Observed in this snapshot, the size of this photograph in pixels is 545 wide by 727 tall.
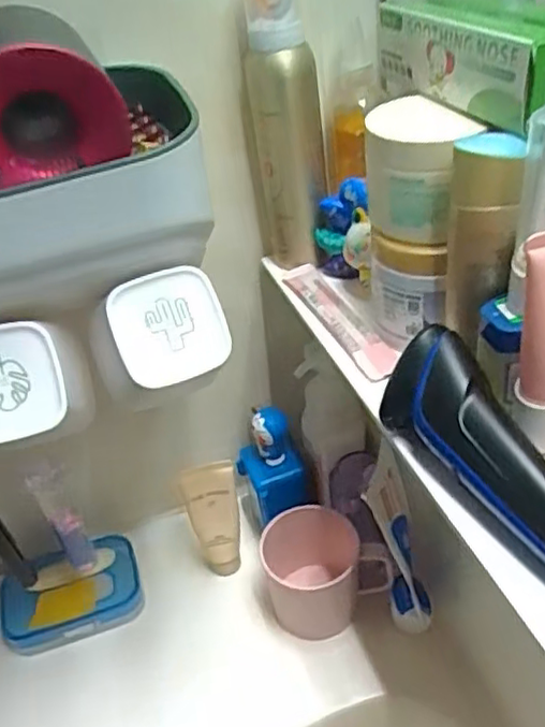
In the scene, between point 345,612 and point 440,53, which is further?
point 345,612

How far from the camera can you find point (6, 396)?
1.144 feet

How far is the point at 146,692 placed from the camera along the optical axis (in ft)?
1.893

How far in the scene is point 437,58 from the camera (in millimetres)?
367

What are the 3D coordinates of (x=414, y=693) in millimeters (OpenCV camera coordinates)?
(112, 259, 540)

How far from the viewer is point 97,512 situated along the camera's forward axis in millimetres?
687

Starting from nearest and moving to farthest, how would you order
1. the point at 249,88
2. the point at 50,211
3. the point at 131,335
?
the point at 50,211, the point at 131,335, the point at 249,88

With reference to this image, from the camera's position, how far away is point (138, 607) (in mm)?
571

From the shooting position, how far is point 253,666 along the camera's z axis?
58.2 centimetres

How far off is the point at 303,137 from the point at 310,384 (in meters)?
0.202

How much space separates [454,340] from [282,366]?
0.272m

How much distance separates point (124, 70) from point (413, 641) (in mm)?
463

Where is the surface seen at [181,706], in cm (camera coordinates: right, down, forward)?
(-7.5, 28.5, 57.5)

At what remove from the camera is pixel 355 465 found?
54.2cm

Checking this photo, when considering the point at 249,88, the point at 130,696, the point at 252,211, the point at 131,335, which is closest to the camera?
the point at 131,335

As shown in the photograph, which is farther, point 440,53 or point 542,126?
point 440,53

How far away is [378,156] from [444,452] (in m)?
0.158

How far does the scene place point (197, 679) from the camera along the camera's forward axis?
0.581 metres

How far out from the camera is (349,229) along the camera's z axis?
18.05 inches

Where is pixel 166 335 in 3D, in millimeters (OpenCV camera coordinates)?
(-55, -14, 363)

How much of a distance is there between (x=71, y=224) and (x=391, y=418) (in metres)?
0.184

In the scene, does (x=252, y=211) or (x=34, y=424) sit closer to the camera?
(x=34, y=424)

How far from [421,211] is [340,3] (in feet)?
0.528
